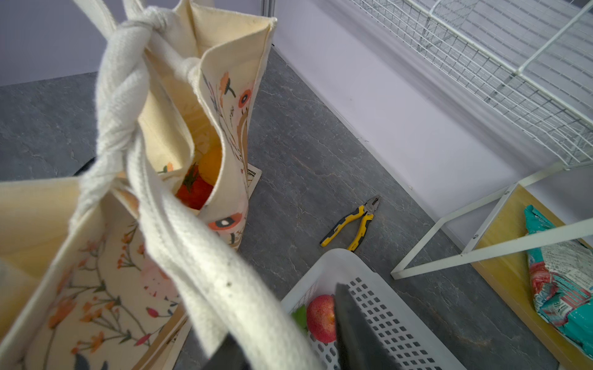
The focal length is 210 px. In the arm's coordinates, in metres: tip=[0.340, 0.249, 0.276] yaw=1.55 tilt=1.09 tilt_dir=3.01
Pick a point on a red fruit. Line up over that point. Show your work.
Red fruit: at (320, 310)
Going straight down, the gripper lands at: (258, 321)
Offset right in the picture ≈ 0.079 m
Offset up in the picture ≈ 0.011 m
Picture right, in the arm's axes = (cos(yaw), sin(yaw)) = (cos(1.55), sin(1.55)) = (0.021, 1.000)
Picture up, in the arm's axes = (-sin(yaw), cos(yaw)) = (-1.000, 0.021)
Move = offset right × picture right + offset up × picture up = 0.079 × (0.021, 1.000) + 0.011 × (-1.000, 0.021) = (-0.009, 0.079) m
Goal = tip + move = (0.340, 0.249) + (-0.009, 0.079) = (0.331, 0.328) m
Length of the move = √((-0.009)² + 0.079²) = 0.080 m
Lined up already (within 0.02 m)? 0.080 ≥ 0.02, so no
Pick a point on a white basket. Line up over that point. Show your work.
White basket: at (408, 339)
Going straight down, the gripper lands at: (258, 321)
Offset right in the picture ≈ 0.183 m
Offset up in the picture ≈ -0.020 m
Picture right, in the arm's axes = (cos(yaw), sin(yaw)) = (cos(1.55), sin(1.55)) = (0.021, 1.000)
Picture up, in the arm's axes = (-sin(yaw), cos(yaw)) = (-1.000, 0.021)
Move = offset right × picture right + offset up × picture up = 0.183 × (0.021, 1.000) + (-0.020) × (-1.000, 0.021) = (0.024, 0.183) m
Goal = tip + move = (0.340, 0.249) + (0.024, 0.183) = (0.364, 0.432) m
Length of the move = √(0.024² + 0.183²) = 0.185 m
Lined up already (within 0.02 m)? 0.185 ≥ 0.02, so no
